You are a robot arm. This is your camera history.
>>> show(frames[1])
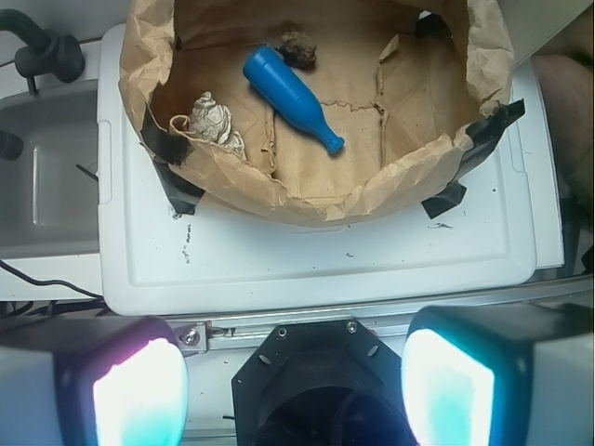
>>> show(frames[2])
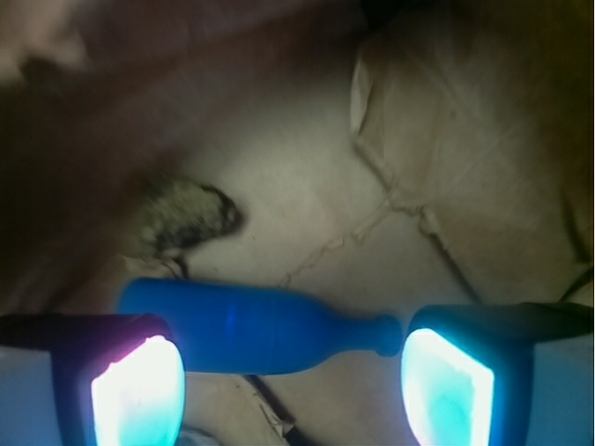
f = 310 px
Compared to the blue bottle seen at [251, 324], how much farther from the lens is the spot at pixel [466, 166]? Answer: Around 2.5 centimetres
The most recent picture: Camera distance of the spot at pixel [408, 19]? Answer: Around 12.4 centimetres
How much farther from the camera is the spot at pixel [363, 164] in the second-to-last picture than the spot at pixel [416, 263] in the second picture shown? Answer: 14.8 centimetres
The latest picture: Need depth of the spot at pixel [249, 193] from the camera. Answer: Around 13.7 centimetres
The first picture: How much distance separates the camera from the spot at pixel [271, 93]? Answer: Around 26.4 centimetres
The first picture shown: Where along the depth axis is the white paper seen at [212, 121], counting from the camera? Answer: Around 24.2 centimetres
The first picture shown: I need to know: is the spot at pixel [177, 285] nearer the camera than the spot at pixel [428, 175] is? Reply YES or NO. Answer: NO
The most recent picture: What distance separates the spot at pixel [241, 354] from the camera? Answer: Around 10.7 centimetres
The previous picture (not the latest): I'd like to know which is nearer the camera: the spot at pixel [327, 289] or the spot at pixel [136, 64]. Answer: The spot at pixel [136, 64]
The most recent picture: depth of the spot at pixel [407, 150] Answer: Around 13.3 centimetres
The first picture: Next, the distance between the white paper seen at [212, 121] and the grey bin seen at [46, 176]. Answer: Around 19.0 centimetres
